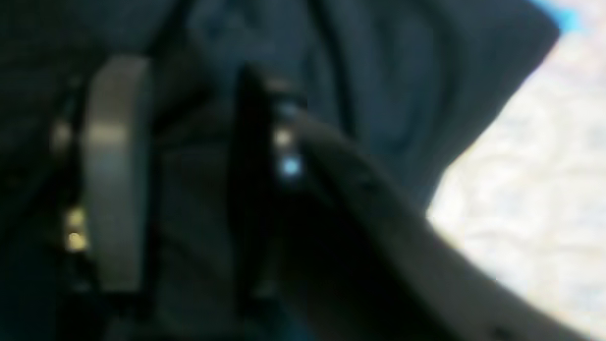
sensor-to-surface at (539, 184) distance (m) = 0.215
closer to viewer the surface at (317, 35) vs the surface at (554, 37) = surface at (317, 35)
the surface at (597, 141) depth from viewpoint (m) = 0.220
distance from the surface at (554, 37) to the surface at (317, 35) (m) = 0.091
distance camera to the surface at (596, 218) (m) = 0.216
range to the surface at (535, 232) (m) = 0.212
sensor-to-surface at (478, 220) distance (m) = 0.211
